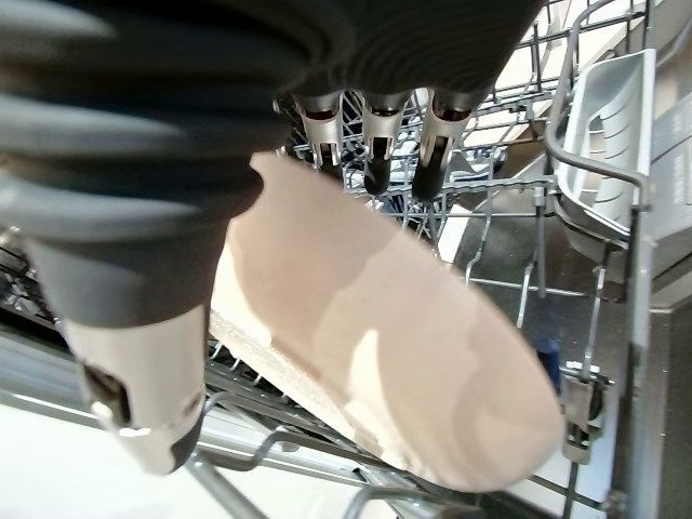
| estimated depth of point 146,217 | 5.2 cm |
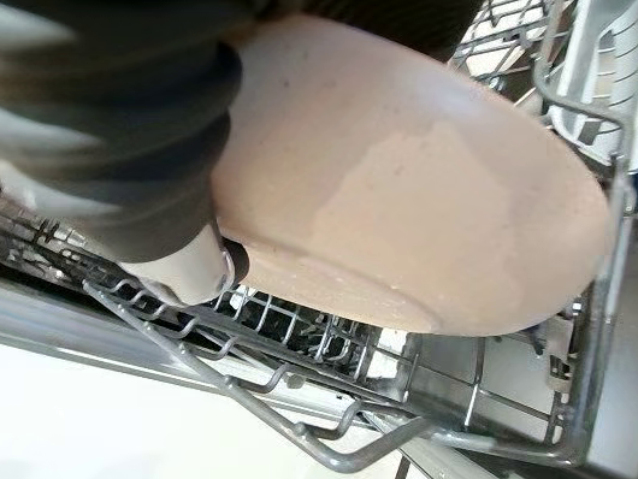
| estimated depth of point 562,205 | 10.7 cm |
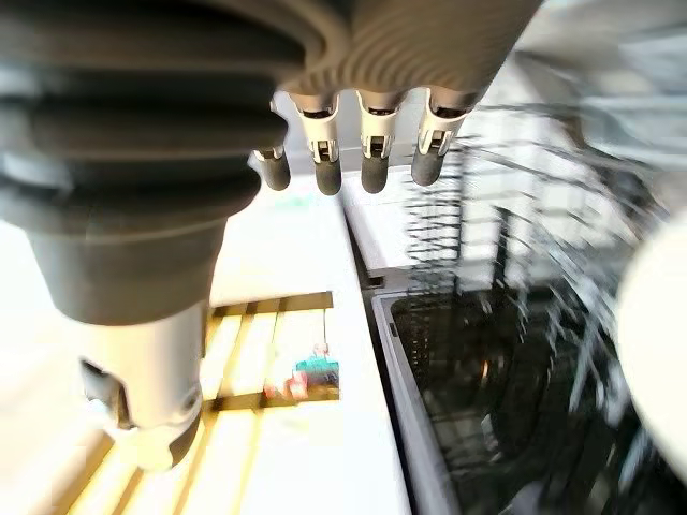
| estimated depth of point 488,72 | 8.8 cm |
